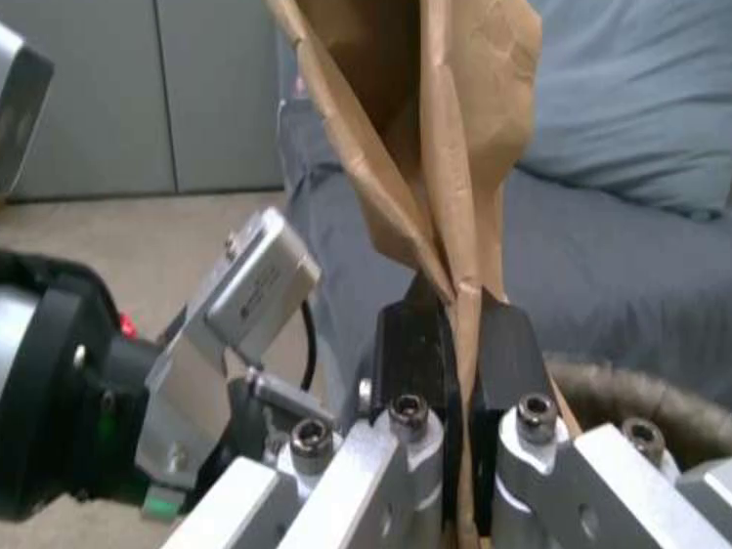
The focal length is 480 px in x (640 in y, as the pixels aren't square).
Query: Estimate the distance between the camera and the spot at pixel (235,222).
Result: 1.59 metres
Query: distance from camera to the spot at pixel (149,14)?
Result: 1.60 metres
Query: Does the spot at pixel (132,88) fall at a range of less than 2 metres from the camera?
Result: yes
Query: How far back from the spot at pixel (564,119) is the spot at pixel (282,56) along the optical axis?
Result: 0.73 metres
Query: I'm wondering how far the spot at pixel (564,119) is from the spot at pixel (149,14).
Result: 1.36 metres
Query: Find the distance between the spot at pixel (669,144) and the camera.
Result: 0.76 metres
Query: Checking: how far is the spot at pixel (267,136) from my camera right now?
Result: 1.77 metres
